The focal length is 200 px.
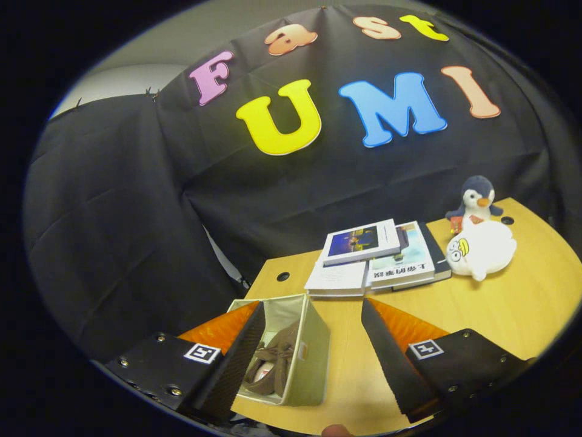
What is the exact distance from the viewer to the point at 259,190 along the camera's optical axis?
859mm

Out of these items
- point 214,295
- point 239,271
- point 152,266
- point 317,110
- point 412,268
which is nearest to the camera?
point 412,268

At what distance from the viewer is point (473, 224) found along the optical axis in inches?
13.81

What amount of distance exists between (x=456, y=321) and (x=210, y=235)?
1146 millimetres

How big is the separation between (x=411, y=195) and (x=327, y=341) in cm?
65.0

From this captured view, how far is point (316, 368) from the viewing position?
0.870 feet

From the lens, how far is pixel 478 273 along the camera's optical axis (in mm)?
275

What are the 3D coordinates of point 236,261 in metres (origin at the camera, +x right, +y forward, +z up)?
(-0.320, 1.104, -0.284)

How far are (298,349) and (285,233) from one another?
2.258 ft

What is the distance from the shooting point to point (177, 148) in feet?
2.83

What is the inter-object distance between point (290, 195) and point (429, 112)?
0.68 m

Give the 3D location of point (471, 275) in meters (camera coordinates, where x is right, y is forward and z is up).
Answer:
(0.410, 0.298, -0.147)

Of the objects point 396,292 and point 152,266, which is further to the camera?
point 152,266

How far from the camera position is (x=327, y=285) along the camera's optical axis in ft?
1.58

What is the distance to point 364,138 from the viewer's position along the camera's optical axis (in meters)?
0.63

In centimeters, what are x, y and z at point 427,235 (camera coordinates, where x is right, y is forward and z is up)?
(42.1, 51.1, -5.8)

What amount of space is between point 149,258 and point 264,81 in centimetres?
99.0

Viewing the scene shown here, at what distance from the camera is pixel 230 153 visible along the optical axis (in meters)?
0.81

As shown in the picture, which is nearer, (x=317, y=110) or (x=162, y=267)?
(x=317, y=110)

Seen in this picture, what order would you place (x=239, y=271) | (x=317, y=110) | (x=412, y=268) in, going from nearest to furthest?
1. (x=412, y=268)
2. (x=317, y=110)
3. (x=239, y=271)

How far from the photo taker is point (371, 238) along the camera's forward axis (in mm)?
550

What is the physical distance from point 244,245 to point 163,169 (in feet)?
2.10

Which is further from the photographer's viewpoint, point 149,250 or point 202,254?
point 202,254
